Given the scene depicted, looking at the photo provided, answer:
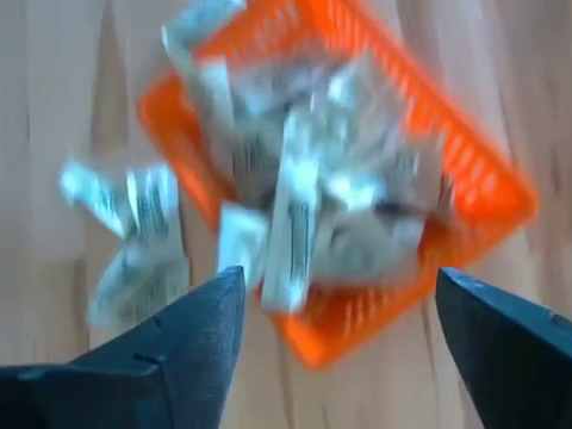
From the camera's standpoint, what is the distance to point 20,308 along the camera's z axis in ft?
0.89

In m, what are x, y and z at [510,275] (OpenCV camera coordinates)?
(0.113, 0.031, 0.187)

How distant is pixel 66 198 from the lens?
0.886 ft

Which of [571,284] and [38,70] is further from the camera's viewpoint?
[38,70]

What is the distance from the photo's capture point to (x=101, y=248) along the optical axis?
257 millimetres

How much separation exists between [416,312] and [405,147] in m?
0.09

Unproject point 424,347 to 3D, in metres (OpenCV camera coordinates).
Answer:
(0.072, 0.068, 0.195)

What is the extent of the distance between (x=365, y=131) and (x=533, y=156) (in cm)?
9.3

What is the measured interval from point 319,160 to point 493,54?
121mm

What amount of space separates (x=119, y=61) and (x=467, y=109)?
0.744 ft

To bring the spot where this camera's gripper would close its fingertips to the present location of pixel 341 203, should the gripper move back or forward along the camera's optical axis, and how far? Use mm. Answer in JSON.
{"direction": "forward", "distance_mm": 59}

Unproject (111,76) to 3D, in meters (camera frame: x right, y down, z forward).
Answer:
(-0.119, -0.094, 0.271)

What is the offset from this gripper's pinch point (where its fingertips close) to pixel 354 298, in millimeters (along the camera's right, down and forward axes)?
(16, 21, 75)

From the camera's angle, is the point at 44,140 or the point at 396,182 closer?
the point at 396,182

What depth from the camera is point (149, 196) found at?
24.6 cm

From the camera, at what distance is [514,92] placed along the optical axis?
196mm

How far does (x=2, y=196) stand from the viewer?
28.7 cm

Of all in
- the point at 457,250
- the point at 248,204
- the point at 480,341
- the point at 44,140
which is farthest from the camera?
the point at 44,140

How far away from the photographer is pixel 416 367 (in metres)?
0.20

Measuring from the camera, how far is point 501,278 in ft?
0.62

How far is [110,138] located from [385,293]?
20.6 cm

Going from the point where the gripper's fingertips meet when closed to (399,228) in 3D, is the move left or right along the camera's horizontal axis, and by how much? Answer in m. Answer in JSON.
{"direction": "right", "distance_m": 0.034}

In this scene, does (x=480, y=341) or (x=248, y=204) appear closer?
(x=480, y=341)

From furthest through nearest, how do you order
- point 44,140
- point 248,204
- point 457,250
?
point 44,140
point 248,204
point 457,250

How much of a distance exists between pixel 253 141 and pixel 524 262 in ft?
0.48

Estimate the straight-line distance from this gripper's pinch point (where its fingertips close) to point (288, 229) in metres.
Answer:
0.06

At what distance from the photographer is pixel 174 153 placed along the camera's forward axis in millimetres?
188
